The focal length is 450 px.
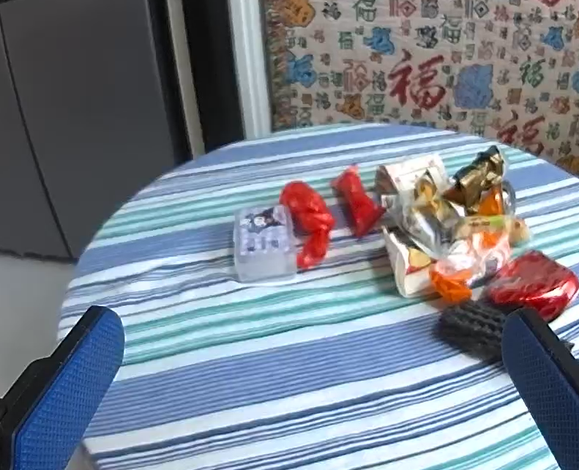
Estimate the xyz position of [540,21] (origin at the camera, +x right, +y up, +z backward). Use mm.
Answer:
(505, 413, -715)

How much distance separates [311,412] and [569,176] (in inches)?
20.05

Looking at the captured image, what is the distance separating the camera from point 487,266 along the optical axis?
1.273 ft

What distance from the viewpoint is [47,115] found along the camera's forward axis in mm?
1036

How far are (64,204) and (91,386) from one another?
1286 millimetres

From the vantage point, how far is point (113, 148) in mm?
1056

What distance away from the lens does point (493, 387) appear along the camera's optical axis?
0.320 metres

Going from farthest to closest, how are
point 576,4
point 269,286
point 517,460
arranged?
point 576,4, point 269,286, point 517,460

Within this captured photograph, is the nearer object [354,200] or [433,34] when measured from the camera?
[354,200]

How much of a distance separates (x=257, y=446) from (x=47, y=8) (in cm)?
103.4

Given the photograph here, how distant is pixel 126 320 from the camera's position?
16.34 inches

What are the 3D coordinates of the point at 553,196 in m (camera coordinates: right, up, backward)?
(0.354, 0.042, -0.525)

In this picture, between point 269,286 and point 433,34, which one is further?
point 433,34

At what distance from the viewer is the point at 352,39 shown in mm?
823

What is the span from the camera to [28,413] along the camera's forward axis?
71 mm

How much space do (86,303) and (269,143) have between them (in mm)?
395

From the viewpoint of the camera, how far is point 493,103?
84.7cm

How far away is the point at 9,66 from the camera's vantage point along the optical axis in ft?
3.163

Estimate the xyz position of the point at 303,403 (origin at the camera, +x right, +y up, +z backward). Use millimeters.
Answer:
(10, -132, -333)

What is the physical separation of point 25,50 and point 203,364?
100.0 centimetres

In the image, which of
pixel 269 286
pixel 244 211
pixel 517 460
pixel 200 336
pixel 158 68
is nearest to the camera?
pixel 517 460

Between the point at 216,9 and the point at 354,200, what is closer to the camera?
the point at 354,200

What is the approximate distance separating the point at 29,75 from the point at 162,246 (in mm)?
819
